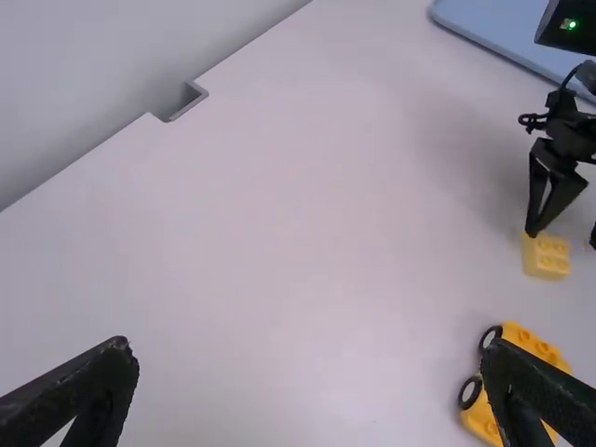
- Approach-axis distance from fingertips to the small yellow block at [545, 253], please. I need it in inches.
- 8.8 inches
- distance left right from fingers to the small yellow block at [545, 253], in inches?
- right: 8.8 inches
